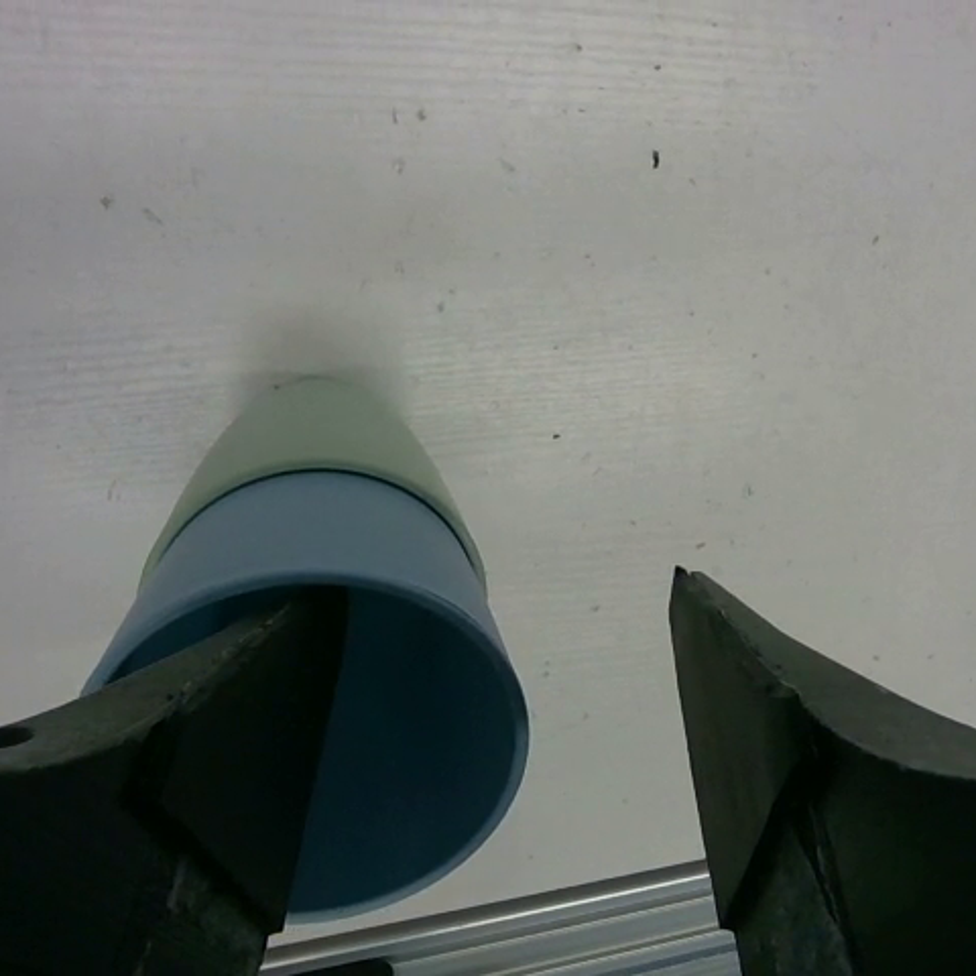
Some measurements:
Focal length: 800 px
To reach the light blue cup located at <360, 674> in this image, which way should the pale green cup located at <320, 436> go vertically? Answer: down
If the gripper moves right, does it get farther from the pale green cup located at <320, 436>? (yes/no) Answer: yes
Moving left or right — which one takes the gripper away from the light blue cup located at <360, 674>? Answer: right
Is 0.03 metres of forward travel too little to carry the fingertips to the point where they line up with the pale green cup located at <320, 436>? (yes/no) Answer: yes
